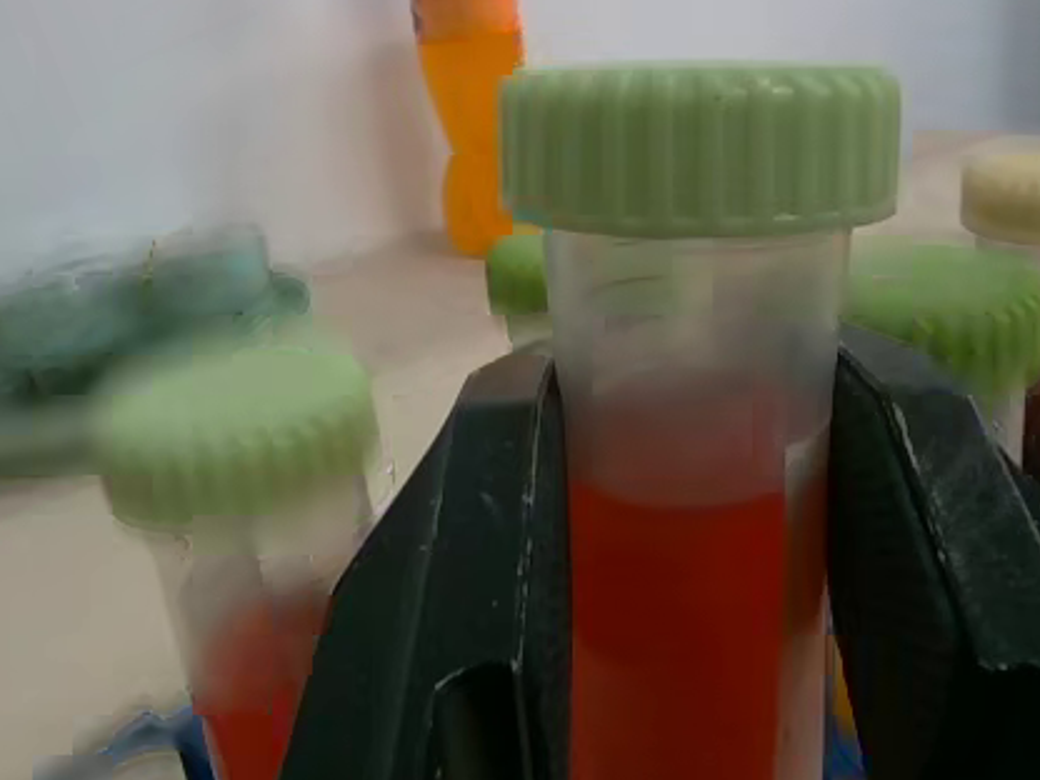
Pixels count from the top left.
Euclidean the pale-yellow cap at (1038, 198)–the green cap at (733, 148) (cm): 13
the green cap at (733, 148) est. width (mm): 12
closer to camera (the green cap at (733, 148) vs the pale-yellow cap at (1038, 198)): green cap
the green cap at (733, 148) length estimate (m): 0.03
